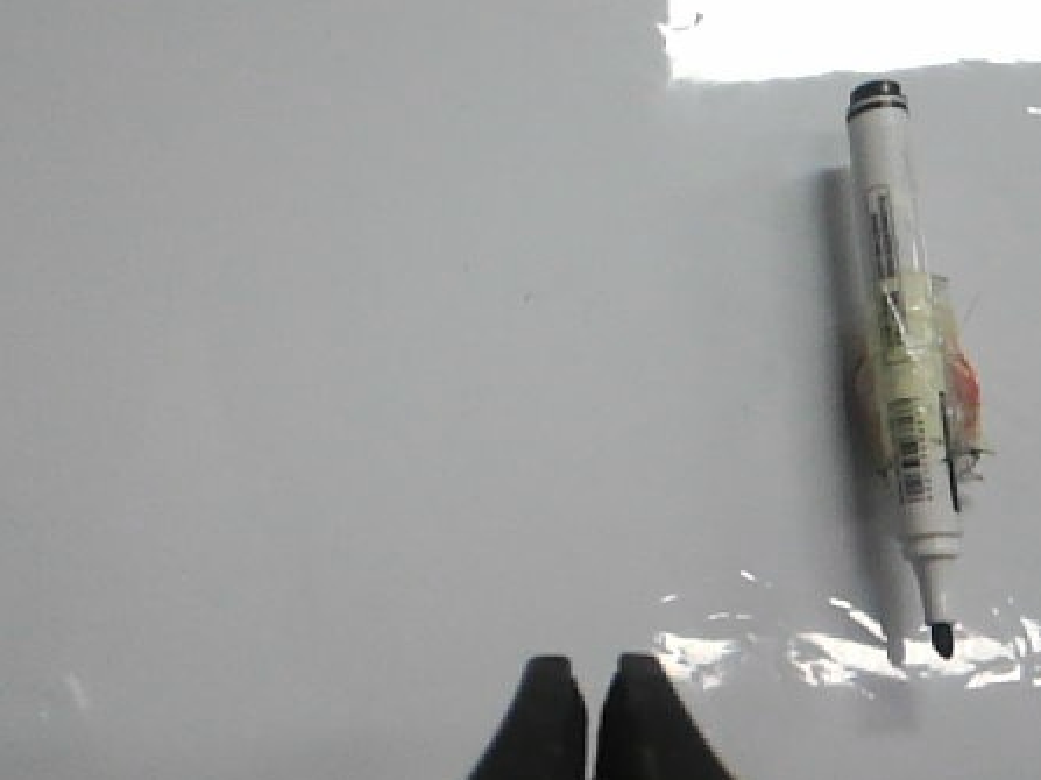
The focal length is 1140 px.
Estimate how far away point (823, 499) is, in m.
0.280
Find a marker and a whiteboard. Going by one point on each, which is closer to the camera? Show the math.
Marker: at (925, 387), depth ≈ 26.1 cm
Whiteboard: at (350, 313), depth ≈ 28.9 cm
Comparison: 26.1 < 28.9
Answer: marker
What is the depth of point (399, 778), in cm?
26.2
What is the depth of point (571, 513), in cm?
27.8
